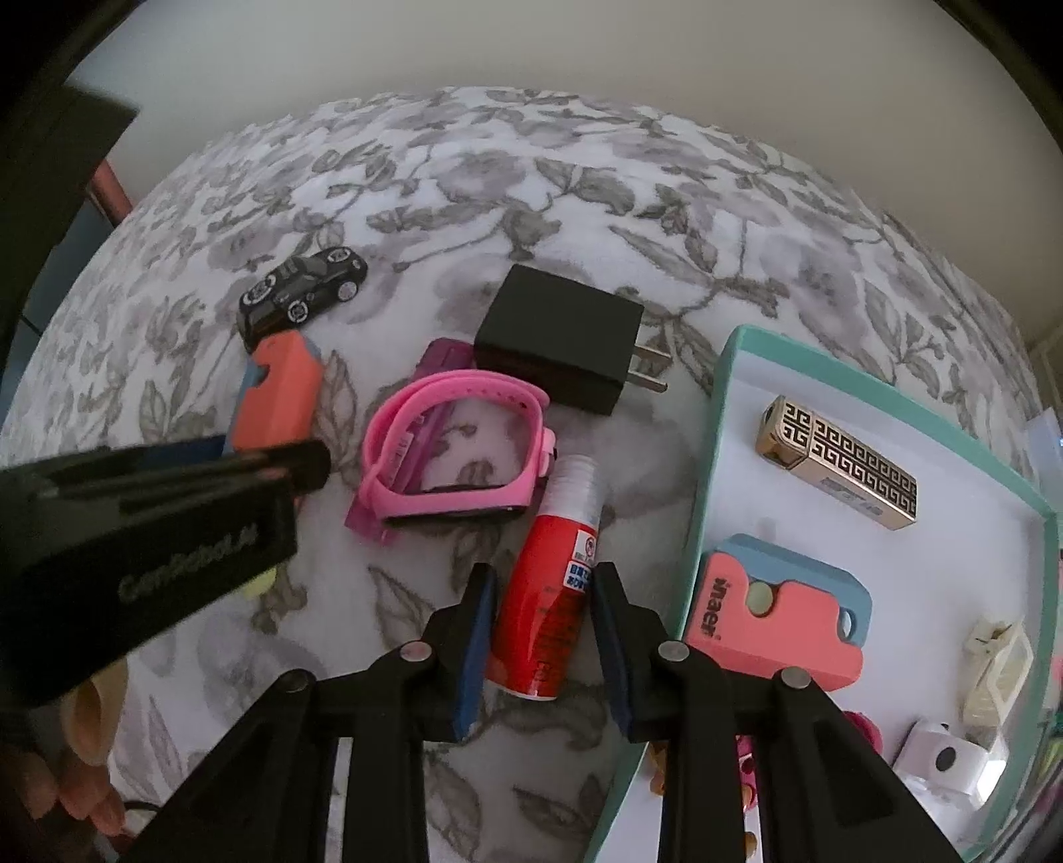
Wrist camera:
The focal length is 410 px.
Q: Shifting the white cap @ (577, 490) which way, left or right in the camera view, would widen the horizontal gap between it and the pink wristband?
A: right
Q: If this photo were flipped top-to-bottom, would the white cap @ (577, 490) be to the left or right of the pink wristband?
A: right
